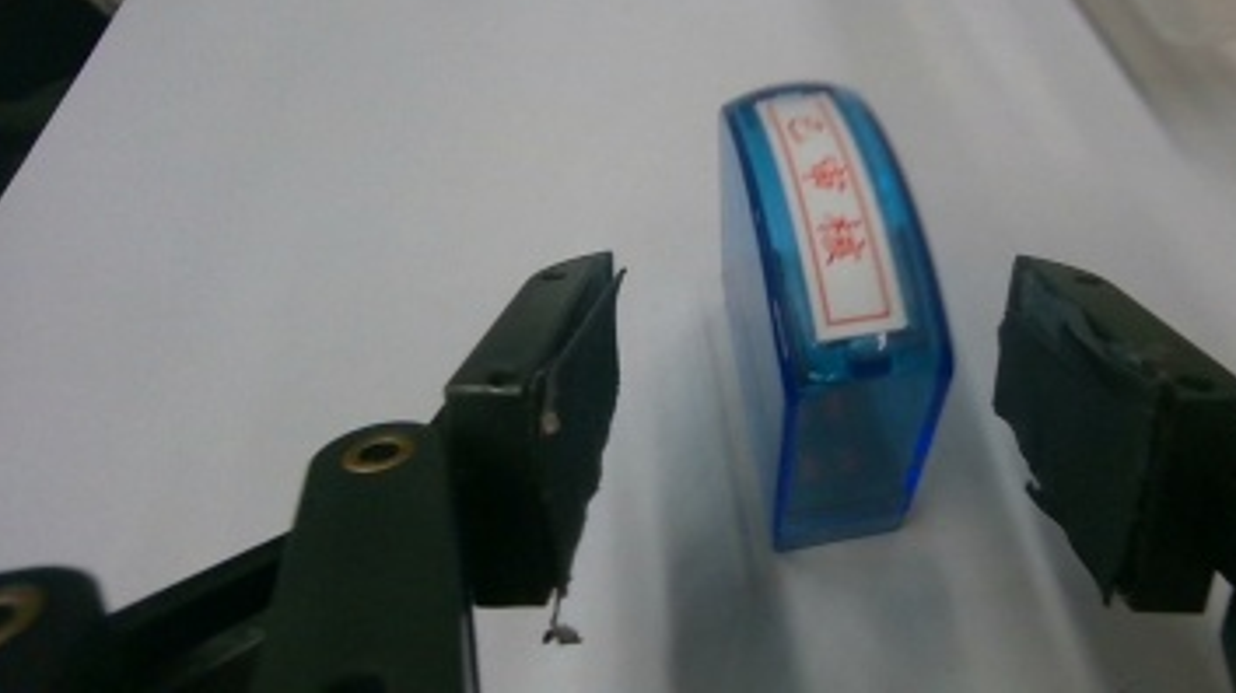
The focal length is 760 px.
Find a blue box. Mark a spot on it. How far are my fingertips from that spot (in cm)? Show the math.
Where the fingertips would meet: pixel (793, 330), depth: about 11.2 cm
Blue box: pixel (831, 281), depth: about 8.5 cm
Forward = object depth - fingertip depth = 8.5 - 11.2 = -2.7 cm
Right of the fingertips: about 0.2 cm
Down from the fingertips: about -0.7 cm
Distance = sqrt(forward^2 + right^2 + down^2) = sqrt((-2.7)^2 + 0.2^2 + (-0.7)^2) = 2.8 cm
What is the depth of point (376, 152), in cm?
18.1
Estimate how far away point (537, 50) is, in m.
0.201
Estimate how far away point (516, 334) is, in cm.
7.6
